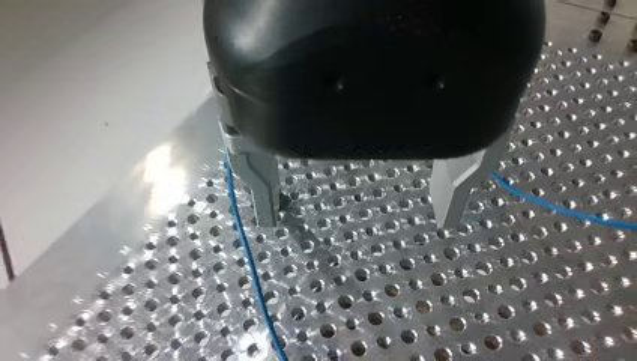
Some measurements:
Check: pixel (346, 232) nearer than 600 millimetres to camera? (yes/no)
Yes
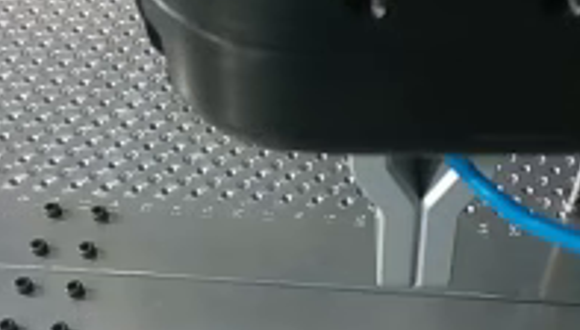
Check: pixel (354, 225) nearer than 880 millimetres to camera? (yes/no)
Yes
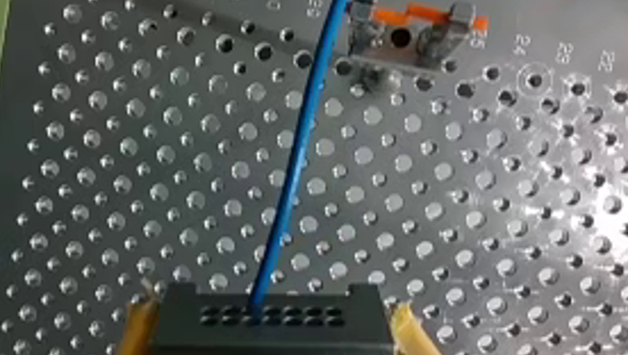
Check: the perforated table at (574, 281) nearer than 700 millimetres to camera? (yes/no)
Yes
